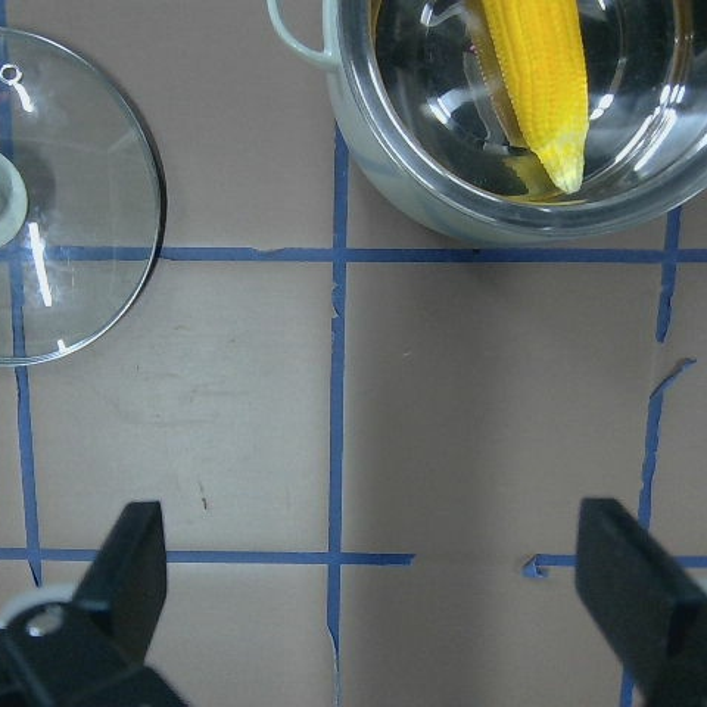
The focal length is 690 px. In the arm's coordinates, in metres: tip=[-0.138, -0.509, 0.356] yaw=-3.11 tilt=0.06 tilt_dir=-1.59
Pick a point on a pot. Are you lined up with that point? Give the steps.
Pot: at (682, 74)
Going straight down, the gripper lands at: (345, 334)
Gap right in the image ≈ 0.199 m
Gap up in the image ≈ 0.163 m
Image right, in the arm's axes = (cos(yaw), sin(yaw)) = (cos(-3.11), sin(-3.11)) = (-1.000, -0.032)
Image up, in the arm's axes = (-sin(yaw), cos(yaw)) = (0.032, -1.000)
Move = gap right × image right + gap up × image up = 0.199 × (-1.000, -0.032) + 0.163 × (0.032, -1.000) = (-0.194, -0.169) m
Goal = tip + move = (-0.138, -0.509) + (-0.194, -0.169) = (-0.332, -0.678) m
Distance to move = √((-0.194)² + (-0.169)²) = 0.257 m
Lined up (within 0.02 m)? 0.257 ≥ 0.02, so no
